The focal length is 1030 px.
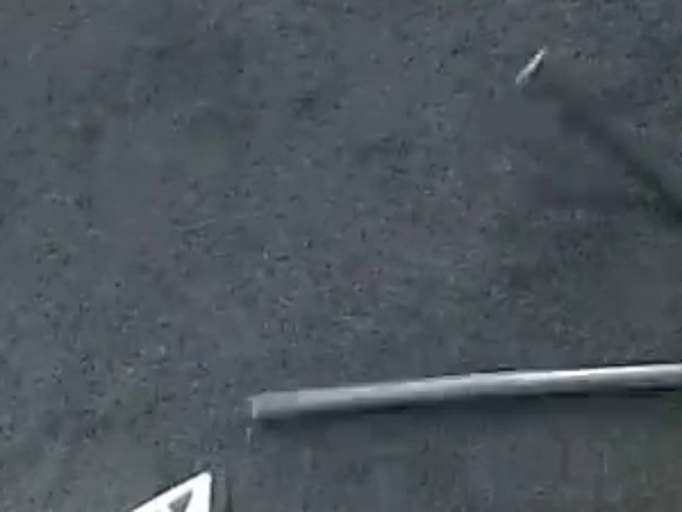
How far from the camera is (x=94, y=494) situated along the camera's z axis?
0.609 feet

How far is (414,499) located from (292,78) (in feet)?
0.27

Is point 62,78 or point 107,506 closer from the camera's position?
point 107,506

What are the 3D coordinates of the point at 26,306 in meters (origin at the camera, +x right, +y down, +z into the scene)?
(-0.061, 0.009, 0.196)

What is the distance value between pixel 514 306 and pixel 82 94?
0.305 ft

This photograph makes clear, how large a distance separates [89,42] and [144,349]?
0.06 meters

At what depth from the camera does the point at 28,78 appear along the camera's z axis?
0.21 metres

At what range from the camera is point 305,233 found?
194 millimetres

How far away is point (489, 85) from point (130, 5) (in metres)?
0.07

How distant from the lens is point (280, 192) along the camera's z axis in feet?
0.64

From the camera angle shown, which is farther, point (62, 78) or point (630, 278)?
point (62, 78)

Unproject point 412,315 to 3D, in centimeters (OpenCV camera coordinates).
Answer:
(1.3, 1.1, 18.8)

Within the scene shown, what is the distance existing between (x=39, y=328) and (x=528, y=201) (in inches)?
3.71

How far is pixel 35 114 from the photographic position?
20.5 centimetres

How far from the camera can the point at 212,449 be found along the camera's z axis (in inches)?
7.31

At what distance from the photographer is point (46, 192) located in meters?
0.20

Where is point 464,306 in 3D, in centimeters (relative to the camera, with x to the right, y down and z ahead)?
(2.2, 0.9, 18.8)

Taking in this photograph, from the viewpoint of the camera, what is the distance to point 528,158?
0.19m

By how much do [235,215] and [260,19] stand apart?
0.04m

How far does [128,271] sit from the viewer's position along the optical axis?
0.640 ft

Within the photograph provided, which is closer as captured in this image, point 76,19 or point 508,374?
point 508,374
